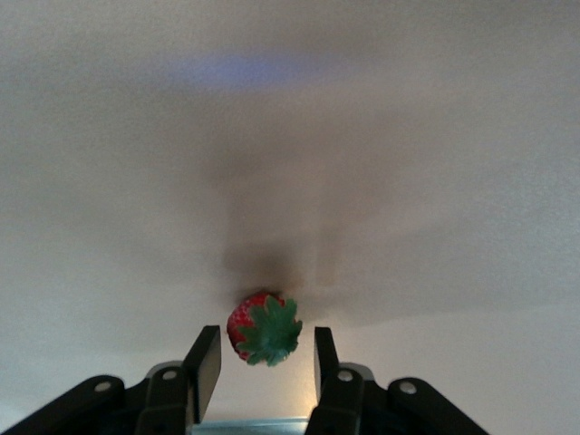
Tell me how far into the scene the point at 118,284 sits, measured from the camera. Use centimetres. 16.3 cm
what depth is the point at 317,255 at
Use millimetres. 143 mm
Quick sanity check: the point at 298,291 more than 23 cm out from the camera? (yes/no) no
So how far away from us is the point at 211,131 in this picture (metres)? 0.109 m
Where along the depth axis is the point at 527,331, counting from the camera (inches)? 6.8 in
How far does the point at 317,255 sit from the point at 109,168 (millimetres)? 83 mm
